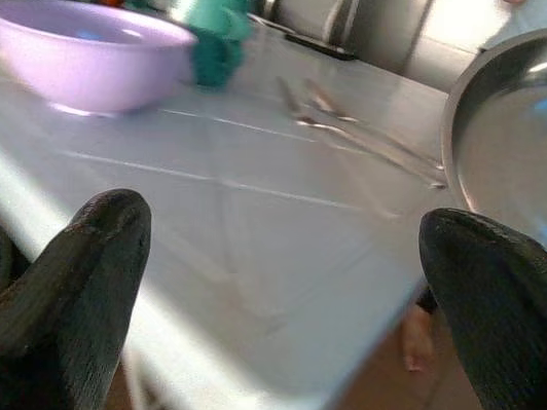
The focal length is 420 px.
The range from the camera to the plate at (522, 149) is 23.4 cm.
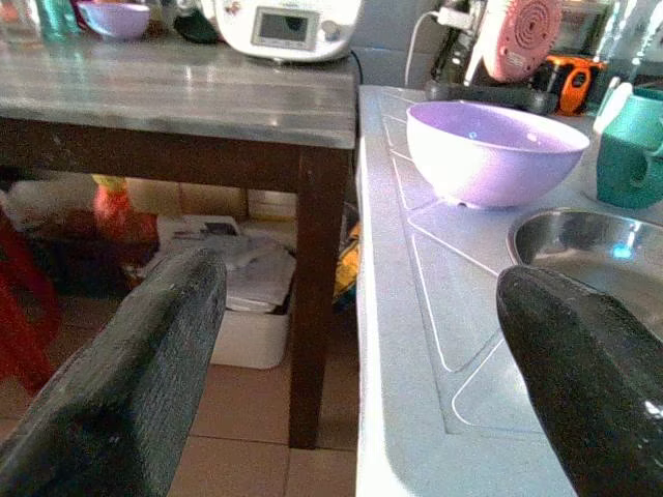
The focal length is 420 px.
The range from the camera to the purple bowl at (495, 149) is 28.4 cm.
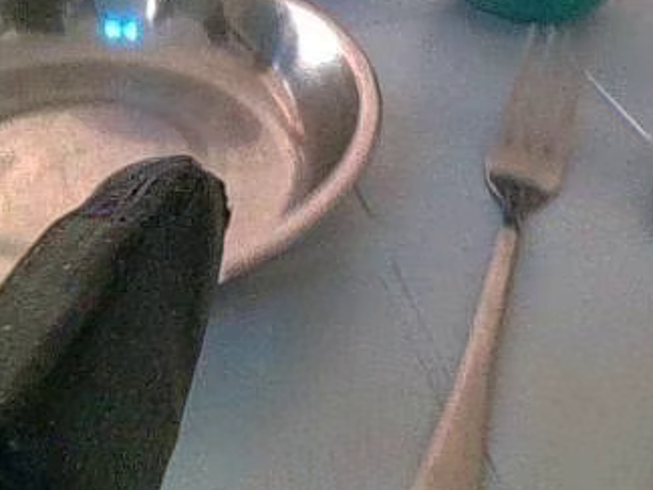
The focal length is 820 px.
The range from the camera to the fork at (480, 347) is 19.3 cm.
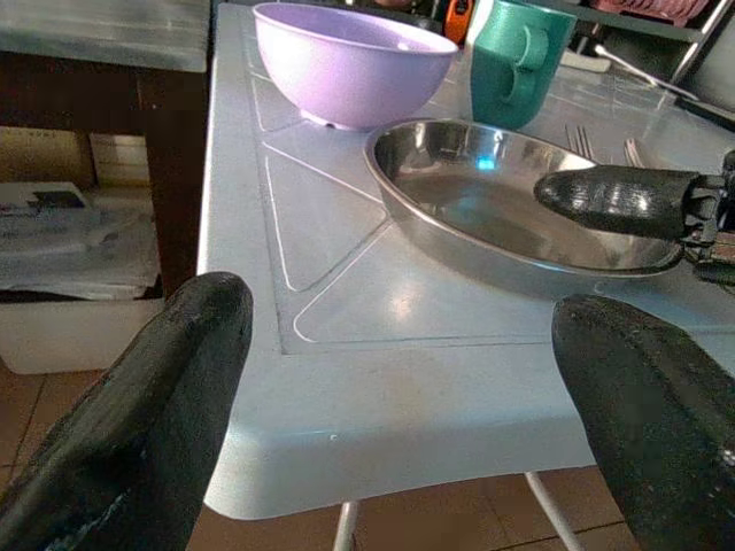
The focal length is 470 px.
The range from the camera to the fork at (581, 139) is 43.0 cm.
